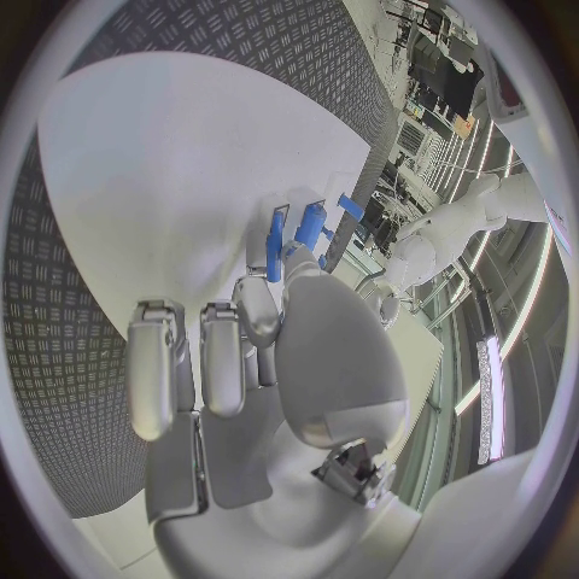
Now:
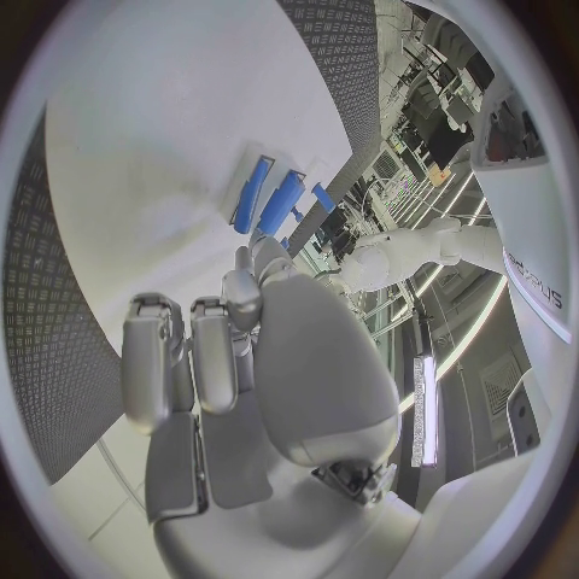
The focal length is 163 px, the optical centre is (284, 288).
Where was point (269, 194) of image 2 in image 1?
[293, 234]
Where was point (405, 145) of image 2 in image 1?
[423, 107]
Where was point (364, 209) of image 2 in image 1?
[399, 193]
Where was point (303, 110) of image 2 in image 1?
[303, 141]
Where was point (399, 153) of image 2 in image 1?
[420, 118]
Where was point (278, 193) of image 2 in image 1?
[300, 231]
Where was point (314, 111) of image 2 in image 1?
[315, 135]
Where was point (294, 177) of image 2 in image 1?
[314, 209]
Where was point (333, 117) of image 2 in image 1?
[338, 128]
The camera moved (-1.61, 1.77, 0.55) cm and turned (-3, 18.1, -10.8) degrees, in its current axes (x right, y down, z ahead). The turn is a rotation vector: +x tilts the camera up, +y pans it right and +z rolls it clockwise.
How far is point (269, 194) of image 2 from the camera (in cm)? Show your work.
Match in image 1: (293, 234)
Lens distortion: too large to triangulate
Estimated depth ≈ 13.9 cm
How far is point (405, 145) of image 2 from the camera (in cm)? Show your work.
Match in image 1: (423, 107)
Lens distortion: too large to triangulate
Estimated depth ≈ 187.1 cm
